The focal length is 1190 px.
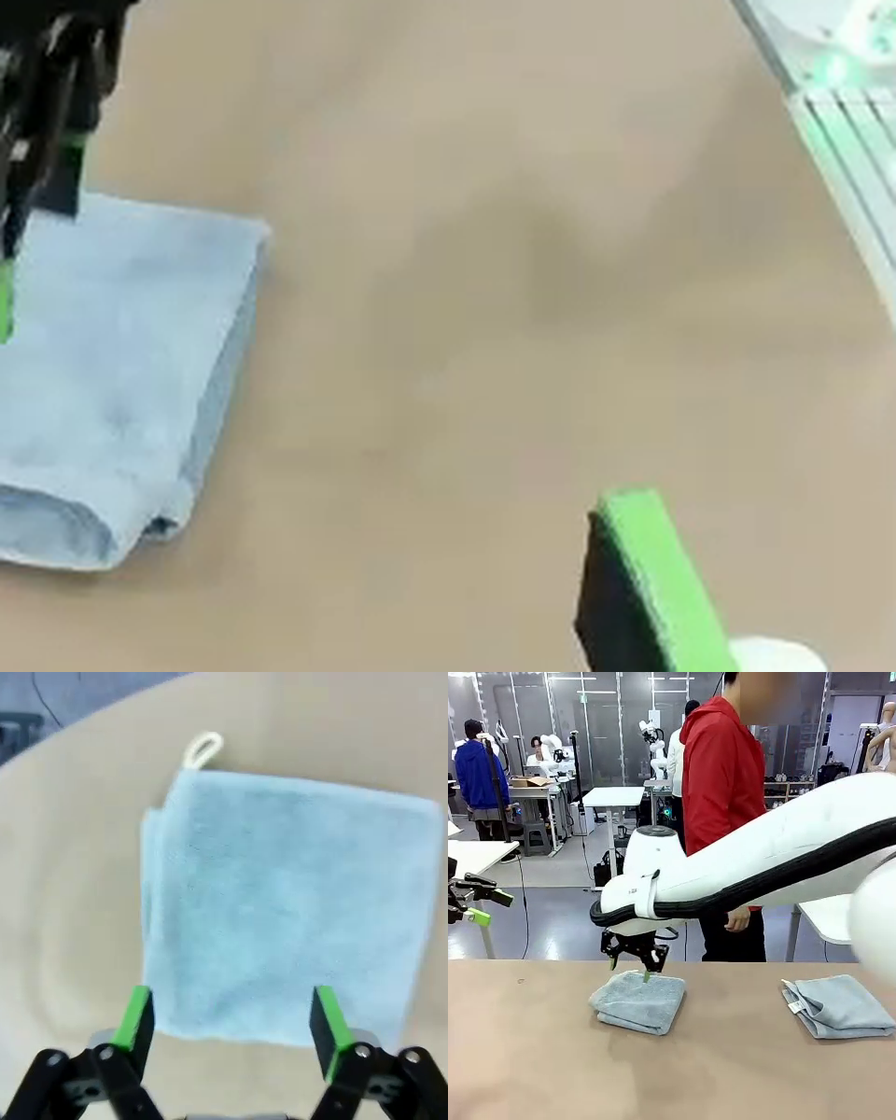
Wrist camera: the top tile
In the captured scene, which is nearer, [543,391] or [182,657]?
[182,657]

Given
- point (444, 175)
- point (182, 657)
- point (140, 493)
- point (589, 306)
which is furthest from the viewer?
point (444, 175)

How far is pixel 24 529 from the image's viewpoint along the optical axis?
445 mm

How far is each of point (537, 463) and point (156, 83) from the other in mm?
295

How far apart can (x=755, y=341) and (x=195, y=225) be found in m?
0.272

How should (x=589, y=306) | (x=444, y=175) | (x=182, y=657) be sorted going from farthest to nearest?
(x=444, y=175) > (x=589, y=306) > (x=182, y=657)

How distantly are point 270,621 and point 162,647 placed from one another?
4.2 centimetres

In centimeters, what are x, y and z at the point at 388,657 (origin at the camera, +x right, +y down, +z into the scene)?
(-2.0, 12.1, 43.9)

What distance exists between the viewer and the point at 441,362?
0.527m

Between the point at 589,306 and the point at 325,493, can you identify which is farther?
the point at 589,306

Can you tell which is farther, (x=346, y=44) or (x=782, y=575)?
(x=346, y=44)

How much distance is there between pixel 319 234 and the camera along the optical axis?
565 millimetres

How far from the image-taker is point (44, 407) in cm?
48.0

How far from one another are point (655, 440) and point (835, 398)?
0.097 m

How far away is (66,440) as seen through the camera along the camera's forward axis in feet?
1.550

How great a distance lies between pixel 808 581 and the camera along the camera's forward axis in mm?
481

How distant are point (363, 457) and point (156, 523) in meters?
0.089

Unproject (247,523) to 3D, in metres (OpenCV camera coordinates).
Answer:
(-0.077, 0.075, 0.464)

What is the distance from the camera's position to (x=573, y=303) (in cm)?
55.9

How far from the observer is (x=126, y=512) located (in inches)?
17.73

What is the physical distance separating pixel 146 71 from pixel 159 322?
7.02 inches

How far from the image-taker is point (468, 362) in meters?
0.529

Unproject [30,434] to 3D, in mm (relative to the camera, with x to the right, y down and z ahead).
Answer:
(-170, 43, 471)
